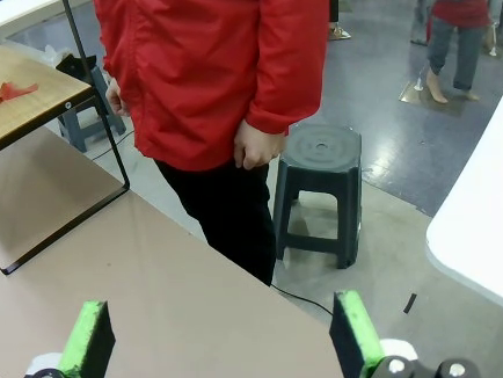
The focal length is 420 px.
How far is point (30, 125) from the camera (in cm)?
43.4
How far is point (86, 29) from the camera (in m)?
3.074
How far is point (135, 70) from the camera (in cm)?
66.5
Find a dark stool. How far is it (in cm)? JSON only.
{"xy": [321, 161], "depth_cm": 126.6}
